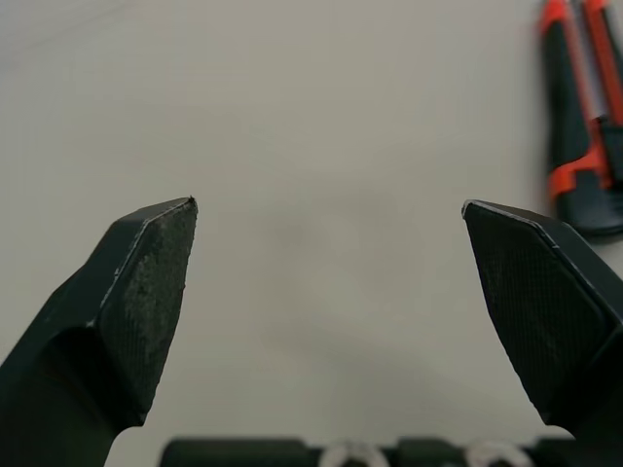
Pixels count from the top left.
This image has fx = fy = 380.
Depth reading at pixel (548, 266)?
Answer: 2.6 inches
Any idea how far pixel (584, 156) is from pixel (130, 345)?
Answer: 7.5 inches
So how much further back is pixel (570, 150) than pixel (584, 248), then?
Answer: 4.3 inches
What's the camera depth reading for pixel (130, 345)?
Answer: 2.5 inches
